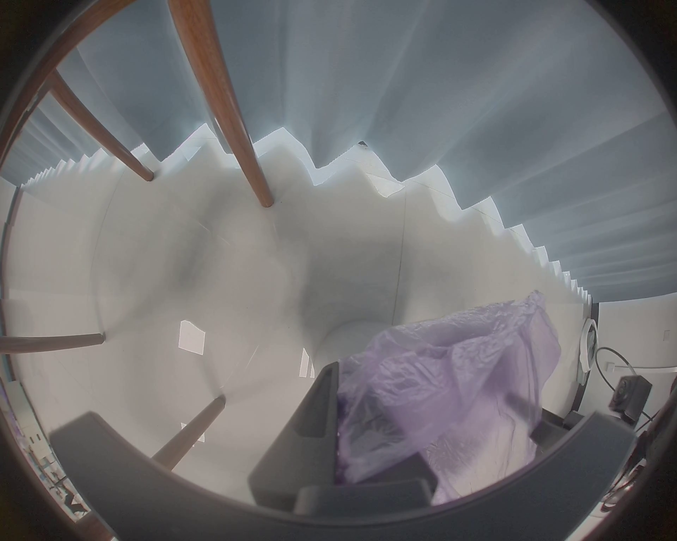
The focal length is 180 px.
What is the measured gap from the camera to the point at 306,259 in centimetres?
35.7

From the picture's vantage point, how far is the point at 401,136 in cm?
28.6

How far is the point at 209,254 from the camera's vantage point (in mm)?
321

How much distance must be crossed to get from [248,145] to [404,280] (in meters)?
0.38

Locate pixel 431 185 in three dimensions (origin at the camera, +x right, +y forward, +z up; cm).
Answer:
(25.7, 44.5, 23.8)

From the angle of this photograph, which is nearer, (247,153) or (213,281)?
(247,153)

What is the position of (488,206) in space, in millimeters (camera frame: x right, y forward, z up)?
(493, 478, 213)

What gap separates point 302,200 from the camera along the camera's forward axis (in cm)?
37.0

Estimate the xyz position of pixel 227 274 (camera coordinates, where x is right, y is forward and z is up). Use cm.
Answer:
(-21.6, 32.4, -0.6)

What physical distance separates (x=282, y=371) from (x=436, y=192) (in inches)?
22.62

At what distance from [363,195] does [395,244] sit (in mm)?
135

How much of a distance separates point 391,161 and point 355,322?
0.35 meters

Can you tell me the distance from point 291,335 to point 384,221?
312 mm

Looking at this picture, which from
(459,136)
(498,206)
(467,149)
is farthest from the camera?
(498,206)

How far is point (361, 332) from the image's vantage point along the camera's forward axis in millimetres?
348

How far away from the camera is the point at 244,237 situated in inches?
13.31

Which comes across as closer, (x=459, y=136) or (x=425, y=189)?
(x=459, y=136)

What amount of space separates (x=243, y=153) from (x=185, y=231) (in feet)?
0.81

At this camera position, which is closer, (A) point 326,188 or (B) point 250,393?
(B) point 250,393

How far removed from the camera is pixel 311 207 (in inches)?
14.66

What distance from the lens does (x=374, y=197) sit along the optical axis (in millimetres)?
404

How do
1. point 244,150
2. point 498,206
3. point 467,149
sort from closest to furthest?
point 244,150, point 467,149, point 498,206

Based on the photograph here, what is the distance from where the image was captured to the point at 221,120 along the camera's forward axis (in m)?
0.13
